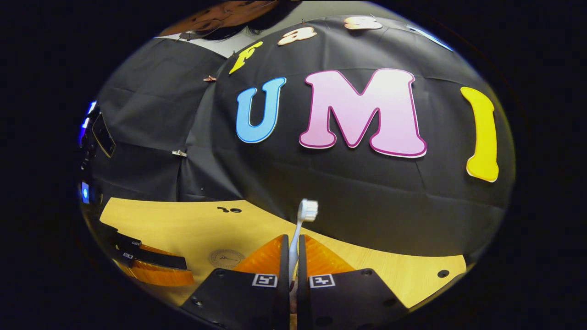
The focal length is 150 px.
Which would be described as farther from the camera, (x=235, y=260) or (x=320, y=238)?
(x=320, y=238)

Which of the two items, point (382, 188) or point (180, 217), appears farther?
point (180, 217)

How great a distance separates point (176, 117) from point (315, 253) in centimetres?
110.9

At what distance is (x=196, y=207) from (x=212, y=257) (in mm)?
395

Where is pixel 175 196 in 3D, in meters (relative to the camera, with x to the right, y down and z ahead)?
(-0.818, 0.211, 0.758)

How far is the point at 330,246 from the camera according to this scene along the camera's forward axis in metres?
0.39

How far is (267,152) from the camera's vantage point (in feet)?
1.86

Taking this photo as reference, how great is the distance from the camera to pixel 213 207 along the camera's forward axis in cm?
59.0

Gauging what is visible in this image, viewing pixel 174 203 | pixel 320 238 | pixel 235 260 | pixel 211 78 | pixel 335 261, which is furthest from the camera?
pixel 211 78

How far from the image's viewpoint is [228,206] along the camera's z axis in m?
0.64

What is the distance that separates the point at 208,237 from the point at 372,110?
611 millimetres

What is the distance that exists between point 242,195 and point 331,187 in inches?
21.16

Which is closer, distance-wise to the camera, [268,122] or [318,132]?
[318,132]

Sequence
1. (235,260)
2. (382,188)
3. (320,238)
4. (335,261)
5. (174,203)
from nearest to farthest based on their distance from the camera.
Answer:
(335,261) → (235,260) → (382,188) → (320,238) → (174,203)

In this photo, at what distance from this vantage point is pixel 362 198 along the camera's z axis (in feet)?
1.19

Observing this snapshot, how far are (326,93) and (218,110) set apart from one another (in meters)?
0.70

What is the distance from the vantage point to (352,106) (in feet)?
1.17

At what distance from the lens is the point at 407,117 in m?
0.27

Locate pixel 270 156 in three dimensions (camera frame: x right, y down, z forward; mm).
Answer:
(-91, -58, 560)

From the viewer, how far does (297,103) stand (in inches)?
18.16

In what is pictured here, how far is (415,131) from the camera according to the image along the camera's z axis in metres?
0.26

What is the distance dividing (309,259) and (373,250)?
15.71 inches

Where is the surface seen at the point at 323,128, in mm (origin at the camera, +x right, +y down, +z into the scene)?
(87, -139, 415)
